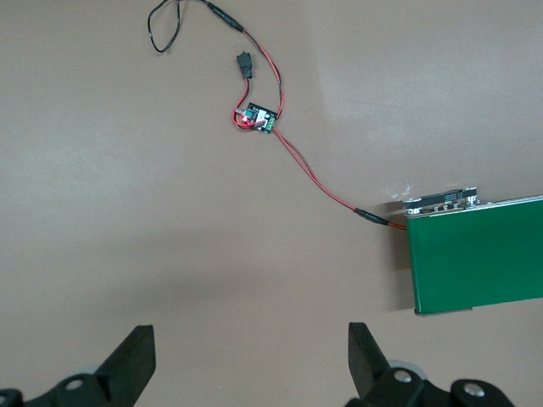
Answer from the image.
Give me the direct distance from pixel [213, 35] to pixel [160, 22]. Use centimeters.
8.7 centimeters
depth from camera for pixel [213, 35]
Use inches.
20.5 inches
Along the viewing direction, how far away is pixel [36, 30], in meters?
0.525 meters
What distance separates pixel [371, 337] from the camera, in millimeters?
132 millimeters
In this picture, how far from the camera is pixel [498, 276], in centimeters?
48.2 centimeters
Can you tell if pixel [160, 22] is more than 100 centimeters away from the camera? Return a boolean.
false
